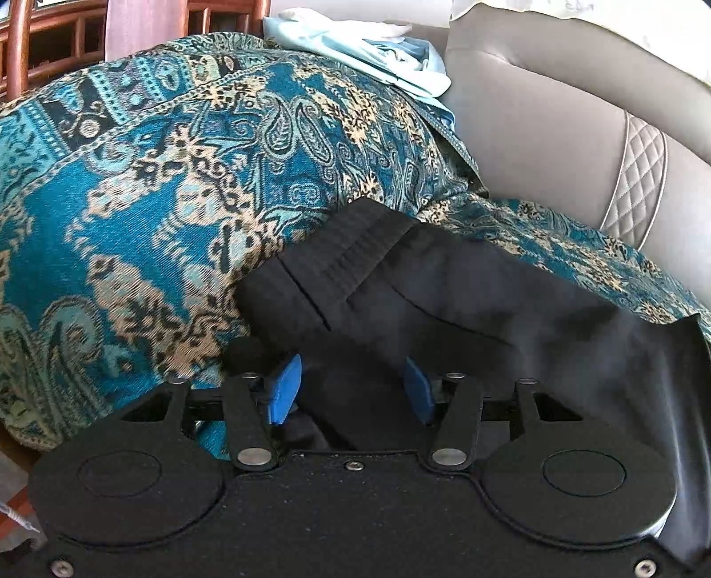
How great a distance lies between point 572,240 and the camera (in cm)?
38.2

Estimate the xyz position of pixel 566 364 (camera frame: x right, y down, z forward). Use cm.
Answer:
(12.8, 5.2, 16.6)

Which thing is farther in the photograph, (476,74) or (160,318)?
(476,74)

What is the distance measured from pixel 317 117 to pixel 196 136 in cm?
12.0

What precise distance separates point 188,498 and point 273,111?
0.807 ft

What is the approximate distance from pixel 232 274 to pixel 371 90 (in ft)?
1.023

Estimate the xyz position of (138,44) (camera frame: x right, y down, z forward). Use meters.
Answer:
(-0.314, -0.340, 0.309)

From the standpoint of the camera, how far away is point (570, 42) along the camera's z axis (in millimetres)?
359

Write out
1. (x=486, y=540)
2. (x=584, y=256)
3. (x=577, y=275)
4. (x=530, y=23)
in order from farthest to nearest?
(x=530, y=23) > (x=584, y=256) > (x=577, y=275) > (x=486, y=540)

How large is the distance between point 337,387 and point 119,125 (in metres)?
0.187

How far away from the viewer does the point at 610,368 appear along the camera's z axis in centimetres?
16.4

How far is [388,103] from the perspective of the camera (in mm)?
372

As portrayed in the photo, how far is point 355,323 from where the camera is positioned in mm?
179

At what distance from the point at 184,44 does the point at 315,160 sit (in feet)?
0.618

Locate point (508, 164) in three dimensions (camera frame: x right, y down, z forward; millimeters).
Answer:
(238, -177, 454)

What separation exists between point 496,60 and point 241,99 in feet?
1.523

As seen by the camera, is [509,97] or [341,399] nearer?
[341,399]

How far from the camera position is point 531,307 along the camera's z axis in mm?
198

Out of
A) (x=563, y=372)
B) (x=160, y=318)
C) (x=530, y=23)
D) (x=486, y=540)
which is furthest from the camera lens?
(x=530, y=23)

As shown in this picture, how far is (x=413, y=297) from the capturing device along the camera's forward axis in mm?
195

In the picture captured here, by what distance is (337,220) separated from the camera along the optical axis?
223 millimetres

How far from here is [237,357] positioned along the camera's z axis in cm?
15.0

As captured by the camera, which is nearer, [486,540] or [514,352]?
[486,540]
